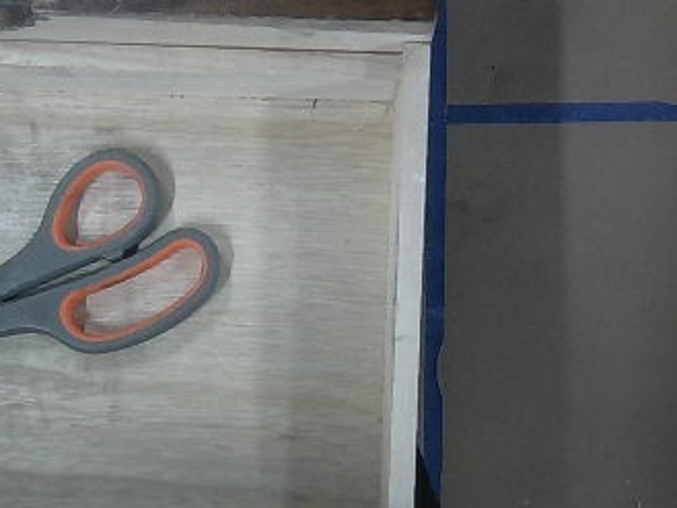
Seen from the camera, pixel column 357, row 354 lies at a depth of 15.1 inches.
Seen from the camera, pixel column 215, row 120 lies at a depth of 15.3 inches.
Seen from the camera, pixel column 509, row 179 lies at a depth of 19.5 inches.
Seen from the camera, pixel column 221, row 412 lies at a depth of 15.0 inches.
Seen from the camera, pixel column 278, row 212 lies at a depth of 15.3 inches.
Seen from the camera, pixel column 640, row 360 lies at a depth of 19.8 inches.
